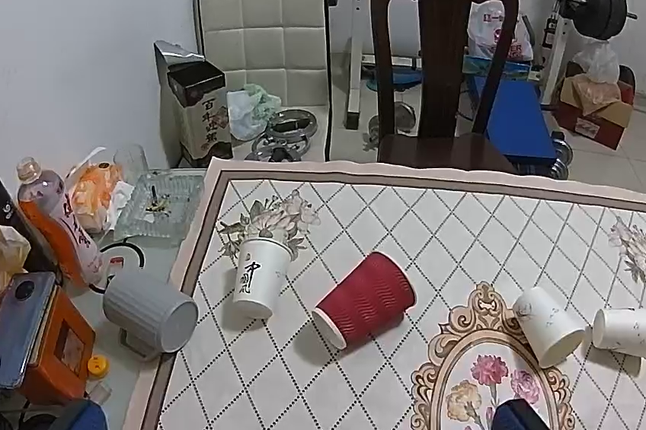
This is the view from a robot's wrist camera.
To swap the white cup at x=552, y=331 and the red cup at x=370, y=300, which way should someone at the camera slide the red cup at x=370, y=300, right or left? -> right
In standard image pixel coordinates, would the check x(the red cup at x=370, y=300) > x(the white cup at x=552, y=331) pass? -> no
